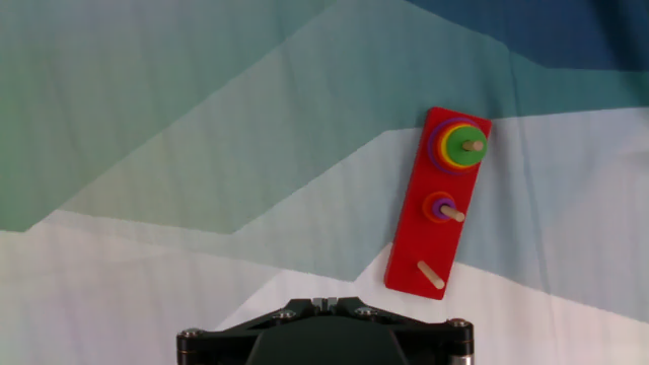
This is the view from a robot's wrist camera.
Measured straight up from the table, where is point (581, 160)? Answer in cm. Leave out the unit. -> 0.0
